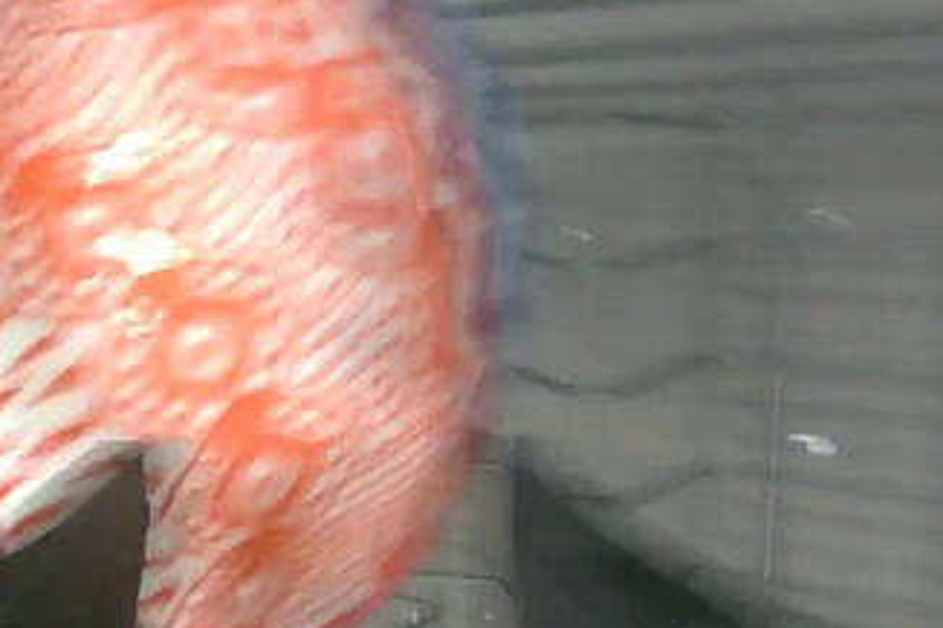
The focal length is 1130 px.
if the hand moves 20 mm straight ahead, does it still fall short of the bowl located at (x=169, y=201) yep
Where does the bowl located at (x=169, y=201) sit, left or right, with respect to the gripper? left
